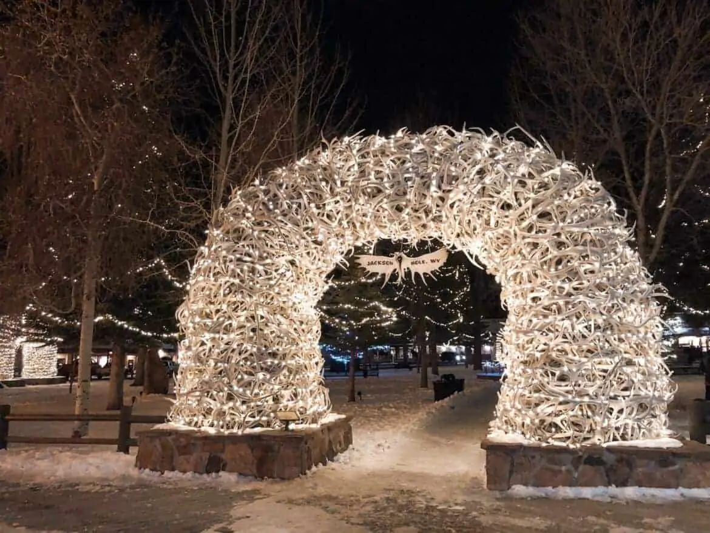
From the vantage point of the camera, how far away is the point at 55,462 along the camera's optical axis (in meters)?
9.16

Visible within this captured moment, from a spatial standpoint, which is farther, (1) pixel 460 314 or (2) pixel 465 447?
(1) pixel 460 314

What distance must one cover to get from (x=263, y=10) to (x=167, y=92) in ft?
9.14

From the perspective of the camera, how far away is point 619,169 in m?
18.1

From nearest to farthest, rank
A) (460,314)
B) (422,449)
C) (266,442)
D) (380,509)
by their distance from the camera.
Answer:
(380,509) → (266,442) → (422,449) → (460,314)

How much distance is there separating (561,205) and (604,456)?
2.88 metres

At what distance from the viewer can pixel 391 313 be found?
2216 centimetres

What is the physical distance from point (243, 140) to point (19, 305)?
20.2 ft

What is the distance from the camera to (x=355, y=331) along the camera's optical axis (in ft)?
71.0

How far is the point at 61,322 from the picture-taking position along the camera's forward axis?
17.3 m

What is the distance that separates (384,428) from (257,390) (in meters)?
5.79

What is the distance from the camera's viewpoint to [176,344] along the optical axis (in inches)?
885

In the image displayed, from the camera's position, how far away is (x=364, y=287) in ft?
69.2

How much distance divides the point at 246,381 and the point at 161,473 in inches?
63.6

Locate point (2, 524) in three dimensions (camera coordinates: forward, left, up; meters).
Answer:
(6.36, 3.42, -2.50)

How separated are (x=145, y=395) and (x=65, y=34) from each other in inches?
532

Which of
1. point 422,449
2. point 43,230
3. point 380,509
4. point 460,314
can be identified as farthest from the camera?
point 460,314

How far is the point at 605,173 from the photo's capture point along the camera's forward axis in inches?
670

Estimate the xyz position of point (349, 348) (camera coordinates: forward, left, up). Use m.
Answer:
(22.03, 0.19, -2.74)

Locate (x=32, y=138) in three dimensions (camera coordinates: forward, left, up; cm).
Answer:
(1343, 660, 261)

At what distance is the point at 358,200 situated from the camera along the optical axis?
27.5 ft

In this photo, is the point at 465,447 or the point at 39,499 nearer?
the point at 39,499

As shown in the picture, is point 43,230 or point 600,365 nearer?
point 600,365
